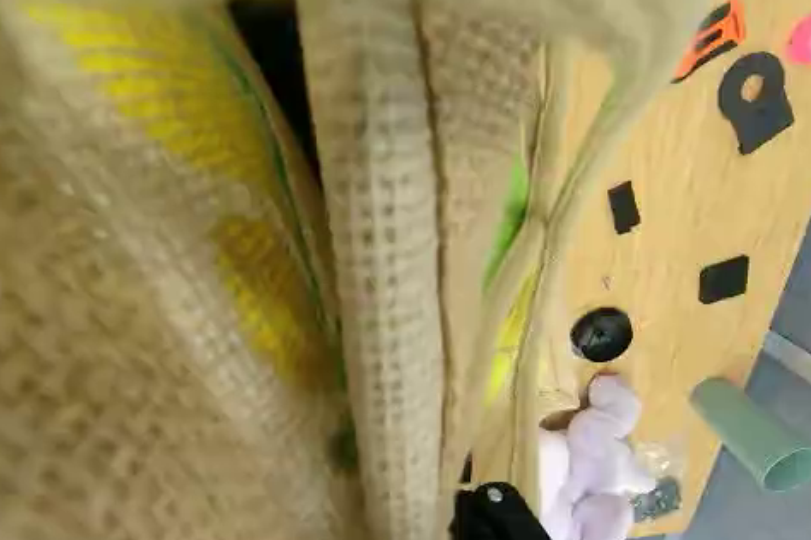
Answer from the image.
**Question:** Which direction, left or right, would the green cylinder at (782, 462) need to go to end up on the other side of the soft pink toy as seen by the camera?
**Answer:** Left

**Question:** If the robot grabbed the soft pink toy when it meant to grab the green cylinder at (782, 462), did it err to the right or left?
**Answer:** Left

